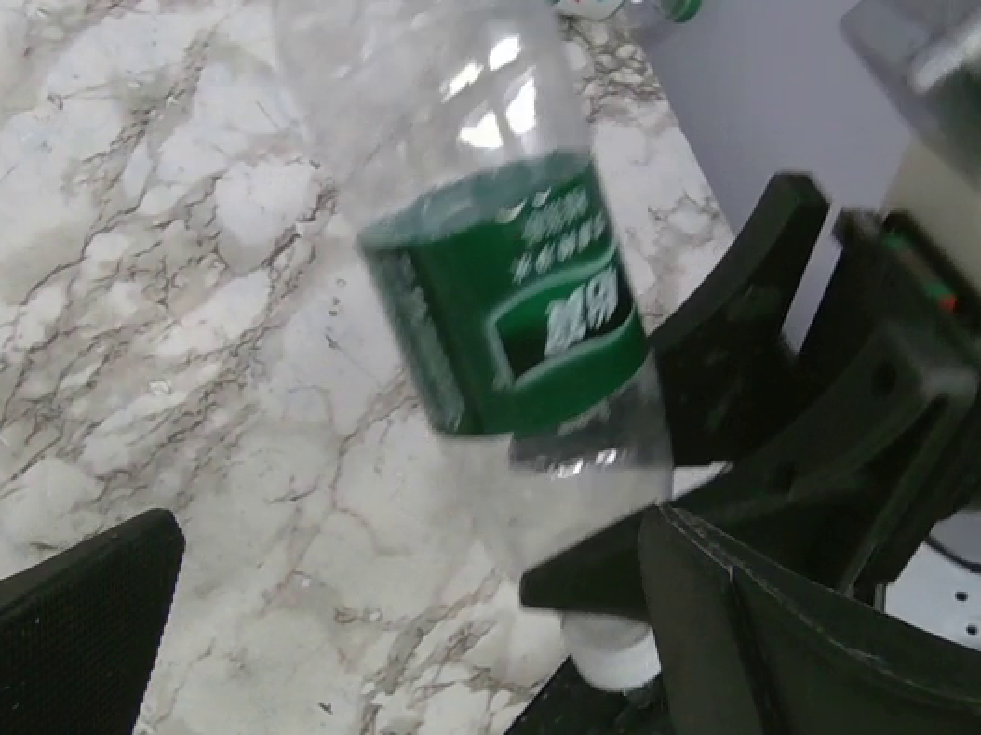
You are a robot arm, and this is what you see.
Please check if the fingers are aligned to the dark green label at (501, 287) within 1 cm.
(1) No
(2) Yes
1
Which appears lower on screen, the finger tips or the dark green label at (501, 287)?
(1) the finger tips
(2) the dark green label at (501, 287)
1
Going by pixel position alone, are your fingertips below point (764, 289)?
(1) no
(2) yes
2
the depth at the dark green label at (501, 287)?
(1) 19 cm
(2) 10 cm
1
